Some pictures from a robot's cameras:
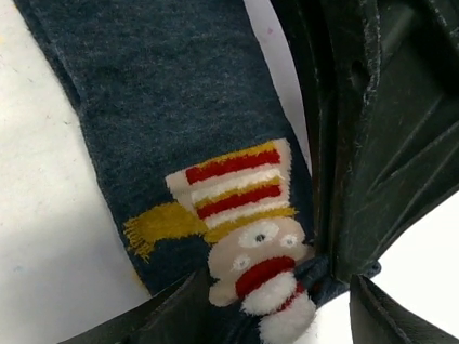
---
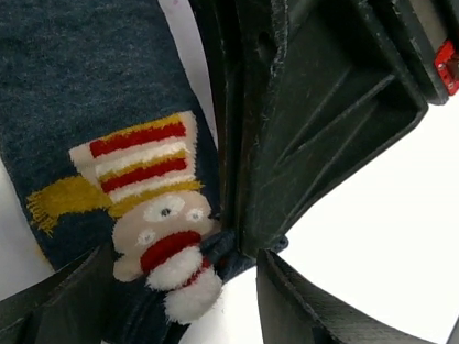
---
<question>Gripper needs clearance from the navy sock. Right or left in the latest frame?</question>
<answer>Right</answer>
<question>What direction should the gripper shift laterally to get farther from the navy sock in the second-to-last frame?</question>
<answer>Right</answer>
